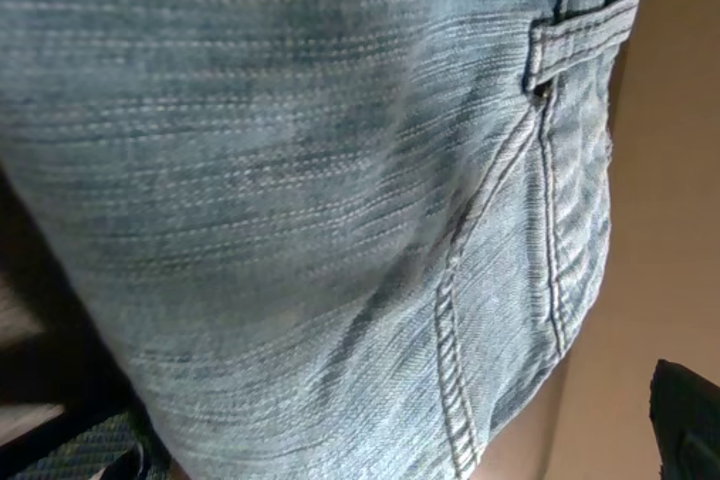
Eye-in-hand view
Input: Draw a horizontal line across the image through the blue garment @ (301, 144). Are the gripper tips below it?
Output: Yes
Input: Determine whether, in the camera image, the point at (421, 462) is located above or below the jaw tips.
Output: Below
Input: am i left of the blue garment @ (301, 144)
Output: No
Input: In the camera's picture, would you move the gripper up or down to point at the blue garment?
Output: Up
